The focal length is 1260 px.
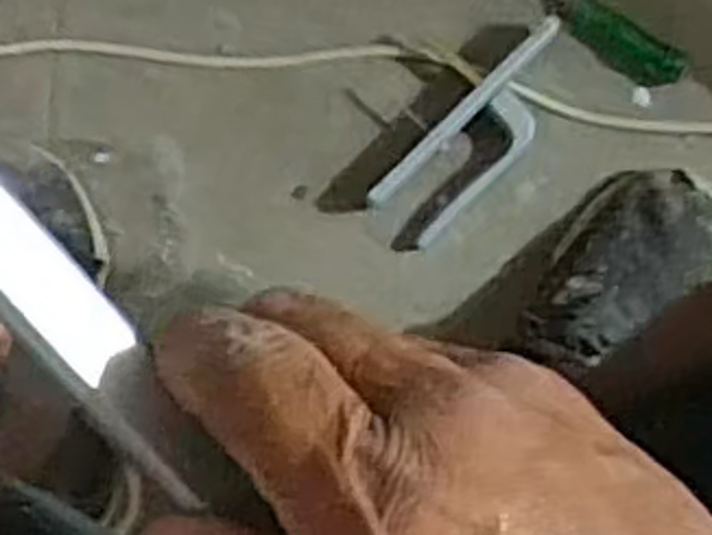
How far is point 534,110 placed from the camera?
2.840 feet

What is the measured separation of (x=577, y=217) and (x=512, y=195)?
48 mm

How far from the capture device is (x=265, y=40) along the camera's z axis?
3.055ft

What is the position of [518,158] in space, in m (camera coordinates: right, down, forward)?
(0.112, -0.075, 0.873)

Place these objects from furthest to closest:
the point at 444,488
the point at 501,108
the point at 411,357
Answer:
the point at 501,108
the point at 411,357
the point at 444,488

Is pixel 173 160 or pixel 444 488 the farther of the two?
pixel 173 160

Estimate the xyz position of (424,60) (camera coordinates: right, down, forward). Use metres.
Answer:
(0.048, -0.144, 0.887)

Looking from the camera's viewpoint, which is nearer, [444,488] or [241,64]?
[444,488]

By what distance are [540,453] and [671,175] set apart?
2.140 ft

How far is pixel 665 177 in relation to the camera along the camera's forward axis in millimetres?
855

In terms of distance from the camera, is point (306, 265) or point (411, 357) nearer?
point (411, 357)

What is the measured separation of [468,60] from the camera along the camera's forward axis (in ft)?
2.853

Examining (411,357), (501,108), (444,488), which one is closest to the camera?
(444,488)

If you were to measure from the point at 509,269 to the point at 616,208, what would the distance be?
0.280 ft

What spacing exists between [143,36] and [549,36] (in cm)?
29.5

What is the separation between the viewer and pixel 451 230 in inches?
34.70

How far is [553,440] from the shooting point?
24.3 cm

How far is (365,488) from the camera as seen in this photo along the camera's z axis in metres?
0.222

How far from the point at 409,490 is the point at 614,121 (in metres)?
0.700

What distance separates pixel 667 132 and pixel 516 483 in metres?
0.689

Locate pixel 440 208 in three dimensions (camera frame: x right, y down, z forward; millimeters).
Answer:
(58, -41, 878)

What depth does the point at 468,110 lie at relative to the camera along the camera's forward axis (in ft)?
2.816

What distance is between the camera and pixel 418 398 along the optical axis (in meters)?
0.235
